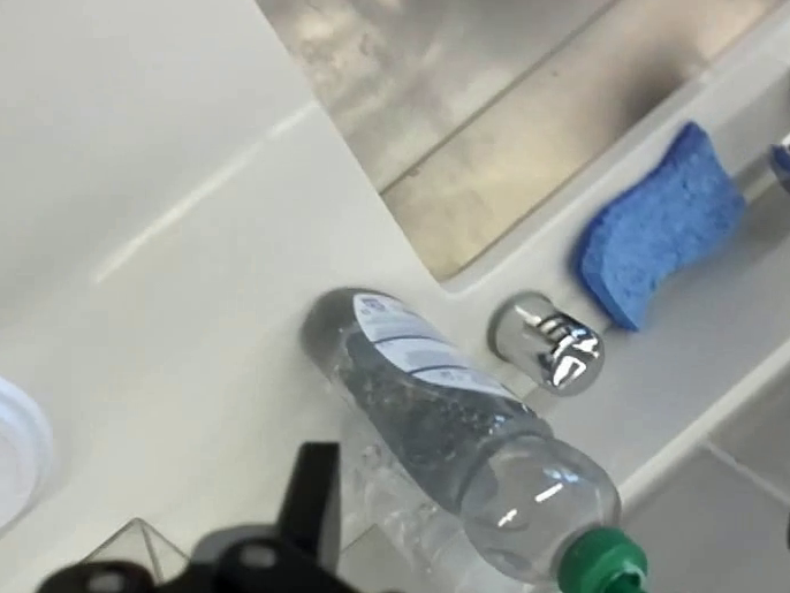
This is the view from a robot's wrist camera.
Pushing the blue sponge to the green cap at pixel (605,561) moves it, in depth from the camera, closer
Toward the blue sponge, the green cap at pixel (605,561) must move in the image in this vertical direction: up.
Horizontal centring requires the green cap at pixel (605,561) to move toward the left.
